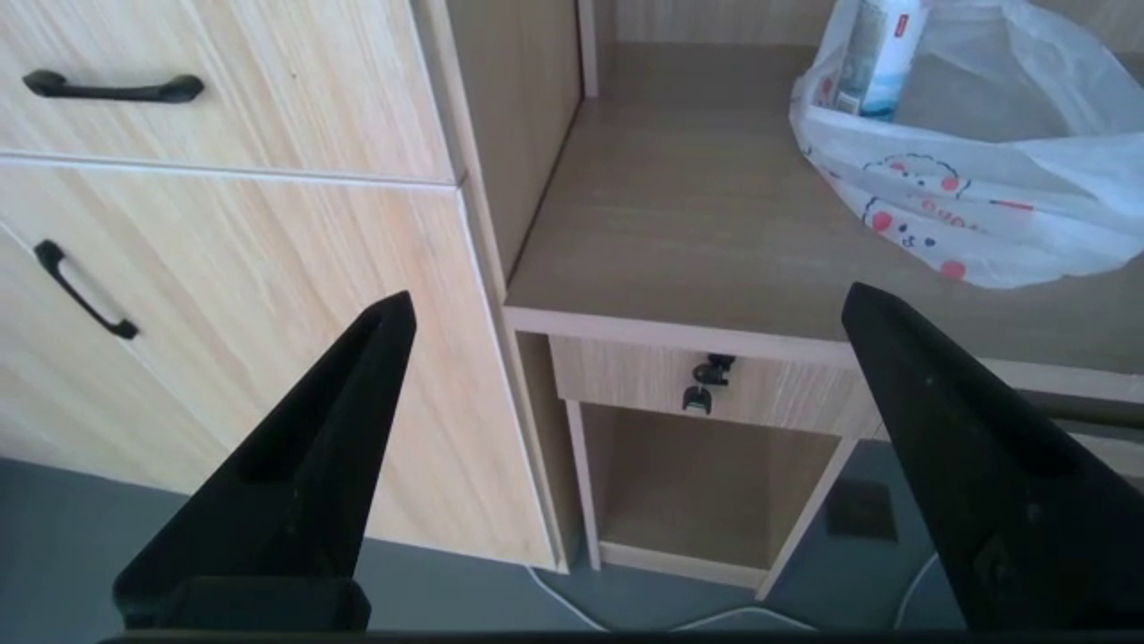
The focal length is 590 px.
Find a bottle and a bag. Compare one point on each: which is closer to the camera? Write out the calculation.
Bottle: pixel (878, 52), depth ≈ 46.2 cm
Bag: pixel (1001, 161), depth ≈ 41.0 cm
Compare the depths: 41.0 < 46.2
Answer: bag
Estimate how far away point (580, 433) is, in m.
0.649
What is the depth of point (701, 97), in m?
0.639
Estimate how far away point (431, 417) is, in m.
0.632
